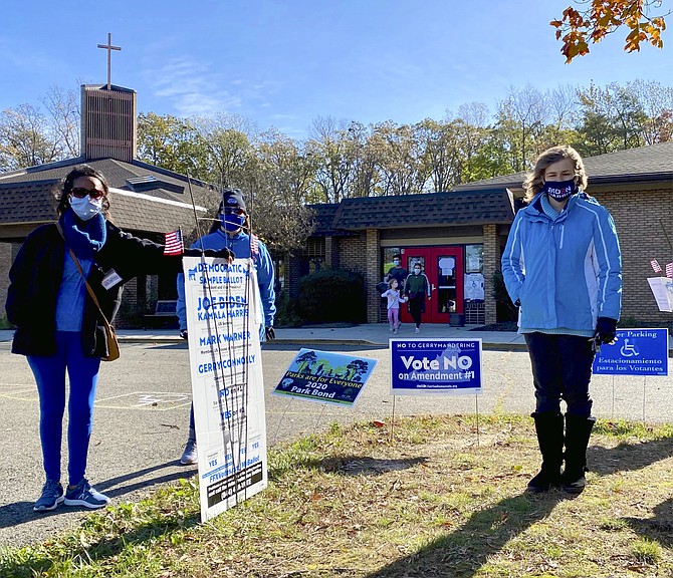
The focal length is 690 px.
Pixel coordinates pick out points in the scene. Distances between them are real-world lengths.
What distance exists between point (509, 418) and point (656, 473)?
2.02 metres

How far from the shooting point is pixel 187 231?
22406mm

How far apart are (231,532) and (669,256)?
18.2 meters

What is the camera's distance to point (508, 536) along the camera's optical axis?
352 centimetres

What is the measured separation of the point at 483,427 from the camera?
6.21 metres

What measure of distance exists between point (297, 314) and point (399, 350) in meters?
16.4

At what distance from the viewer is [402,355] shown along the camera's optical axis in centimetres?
607

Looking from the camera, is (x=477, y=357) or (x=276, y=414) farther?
(x=276, y=414)

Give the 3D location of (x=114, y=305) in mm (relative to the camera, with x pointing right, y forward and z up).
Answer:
(-1418, 4395, -106)

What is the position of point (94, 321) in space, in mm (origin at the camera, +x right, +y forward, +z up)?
(-1476, 4211, -199)

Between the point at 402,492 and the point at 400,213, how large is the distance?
17830 mm

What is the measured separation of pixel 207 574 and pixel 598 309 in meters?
2.63

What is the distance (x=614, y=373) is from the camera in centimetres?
660

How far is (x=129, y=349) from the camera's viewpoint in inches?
631

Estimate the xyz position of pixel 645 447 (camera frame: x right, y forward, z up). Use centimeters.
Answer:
(241, 539, -124)

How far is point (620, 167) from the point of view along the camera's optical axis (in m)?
20.0

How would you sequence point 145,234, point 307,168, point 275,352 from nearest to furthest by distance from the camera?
1. point 275,352
2. point 145,234
3. point 307,168

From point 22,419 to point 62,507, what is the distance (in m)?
3.42

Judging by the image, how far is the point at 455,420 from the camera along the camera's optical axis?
665 cm

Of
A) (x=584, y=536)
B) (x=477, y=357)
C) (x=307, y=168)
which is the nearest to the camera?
(x=584, y=536)

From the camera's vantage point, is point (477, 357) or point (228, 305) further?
point (477, 357)

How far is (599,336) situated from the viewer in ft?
13.3

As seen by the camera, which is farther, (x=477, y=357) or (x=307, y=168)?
(x=307, y=168)
